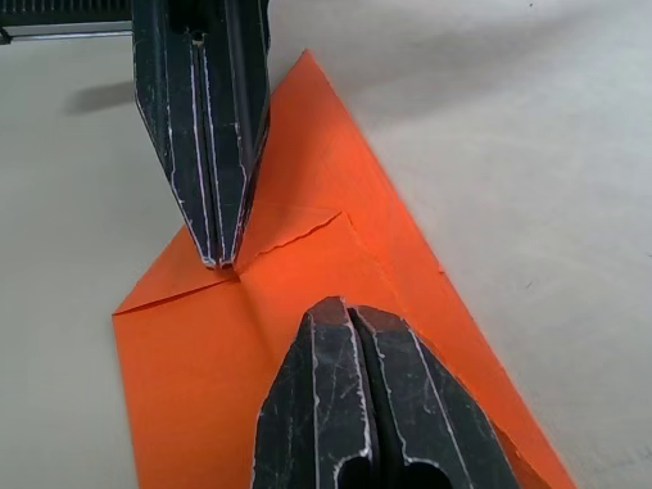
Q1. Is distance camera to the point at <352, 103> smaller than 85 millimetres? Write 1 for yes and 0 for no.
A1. 0

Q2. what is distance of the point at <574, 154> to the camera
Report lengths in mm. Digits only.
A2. 125

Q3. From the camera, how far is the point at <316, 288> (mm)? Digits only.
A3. 112

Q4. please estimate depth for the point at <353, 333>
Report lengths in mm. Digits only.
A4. 78

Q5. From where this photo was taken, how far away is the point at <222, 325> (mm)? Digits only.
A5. 109

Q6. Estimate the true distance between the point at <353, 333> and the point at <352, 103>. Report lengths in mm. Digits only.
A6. 82

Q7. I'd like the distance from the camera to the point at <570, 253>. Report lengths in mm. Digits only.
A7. 110

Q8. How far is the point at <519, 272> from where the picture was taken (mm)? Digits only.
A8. 109

